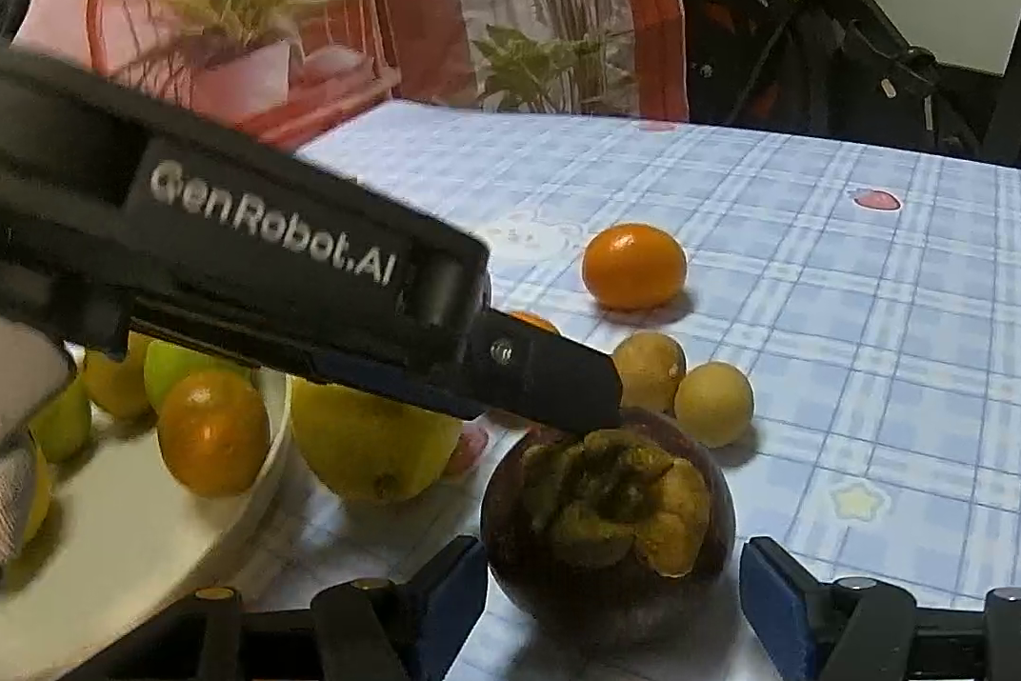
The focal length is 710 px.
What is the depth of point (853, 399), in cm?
23.8
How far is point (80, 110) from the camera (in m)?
0.06
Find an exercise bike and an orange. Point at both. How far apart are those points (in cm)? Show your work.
Exercise bike: at (793, 46), depth ≈ 107.9 cm
Orange: at (634, 265), depth ≈ 27.6 cm
Gap in the image plane ≈ 58.9 cm
Depth gap = 107.9 − 27.6 = 80.3 cm
Total distance = √(gap in the image plane² + depth gap²) = √(58.9² + 80.3²) = 99.6 cm
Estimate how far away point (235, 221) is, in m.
0.07
